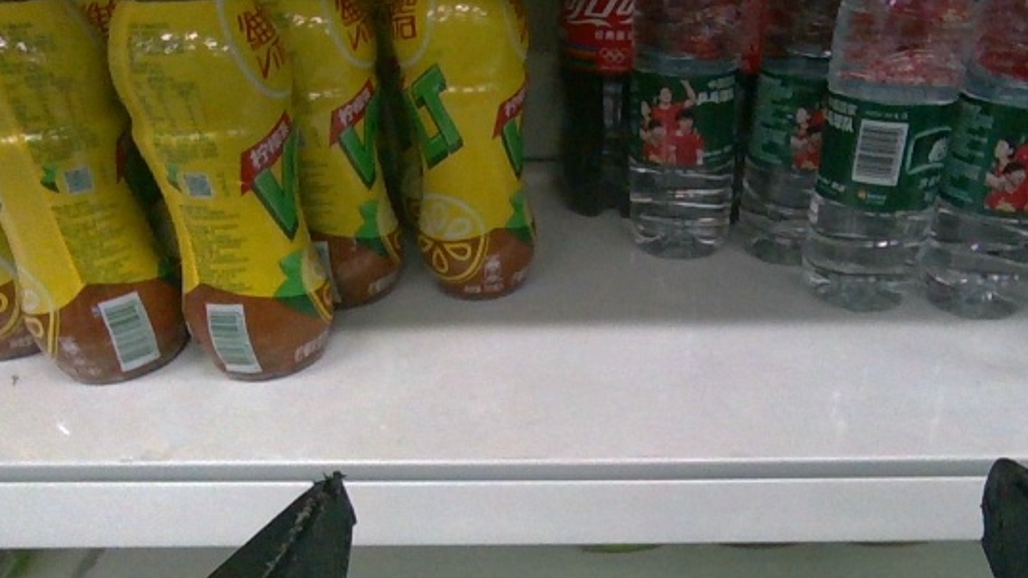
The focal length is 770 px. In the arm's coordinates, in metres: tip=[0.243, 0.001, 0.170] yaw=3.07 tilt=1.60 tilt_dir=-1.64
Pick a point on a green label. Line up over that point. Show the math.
Green label: pixel (885, 152)
Spot straight below the gripper: below the image
Gap right in the image ≈ 0.137 m
Gap up in the image ≈ 0.296 m
Image right, in the arm's axes = (cos(yaw), sin(yaw)) = (cos(3.07), sin(3.07)) = (-0.997, 0.072)
Image up, in the arm's axes = (-sin(yaw), cos(yaw)) = (-0.072, -0.997)
Move = gap right × image right + gap up × image up = 0.137 × (-0.997, 0.072) + 0.296 × (-0.072, -0.997) = (-0.158, -0.285) m
Target = tip + move = (0.243, 0.001) + (-0.158, -0.285) = (0.085, -0.284) m
Distance to move = √((-0.158)² + (-0.285)²) = 0.326 m
Lined up to begin with (within 0.02 m)? 0.326 ≥ 0.02, so no
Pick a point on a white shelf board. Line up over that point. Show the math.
White shelf board: pixel (642, 397)
Spot straight below the gripper: below the image
Gap right in the image ≈ 0.014 m
Gap up in the image ≈ 0.224 m
Image right, in the arm's axes = (cos(yaw), sin(yaw)) = (cos(3.07), sin(3.07)) = (-0.997, 0.072)
Image up, in the arm's axes = (-sin(yaw), cos(yaw)) = (-0.072, -0.997)
Move = gap right × image right + gap up × image up = 0.014 × (-0.997, 0.072) + 0.224 × (-0.072, -0.997) = (-0.030, -0.222) m
Target = tip + move = (0.243, 0.001) + (-0.030, -0.222) = (0.213, -0.221) m
Distance to move = √((-0.030)² + (-0.222)²) = 0.224 m
Lined up to begin with (within 0.02 m)? 0.224 ≥ 0.02, so no
